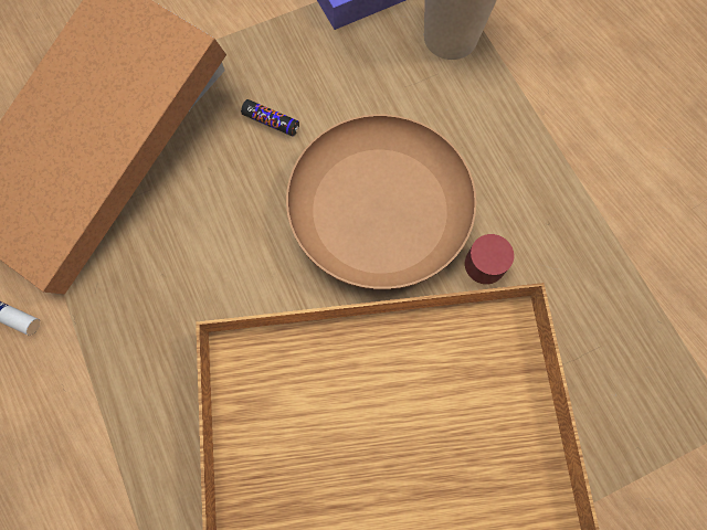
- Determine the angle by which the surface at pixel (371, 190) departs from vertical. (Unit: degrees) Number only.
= 90
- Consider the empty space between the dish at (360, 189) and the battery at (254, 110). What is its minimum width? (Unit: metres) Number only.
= 0.029
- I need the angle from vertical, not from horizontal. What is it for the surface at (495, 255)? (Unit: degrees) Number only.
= 90
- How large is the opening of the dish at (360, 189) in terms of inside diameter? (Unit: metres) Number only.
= 0.146
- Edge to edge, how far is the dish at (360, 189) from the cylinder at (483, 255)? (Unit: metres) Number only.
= 0.005
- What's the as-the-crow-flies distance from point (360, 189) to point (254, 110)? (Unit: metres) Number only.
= 0.114
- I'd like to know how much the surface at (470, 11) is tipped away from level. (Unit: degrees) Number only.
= 84
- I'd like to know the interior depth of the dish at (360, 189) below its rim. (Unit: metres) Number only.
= 0.024
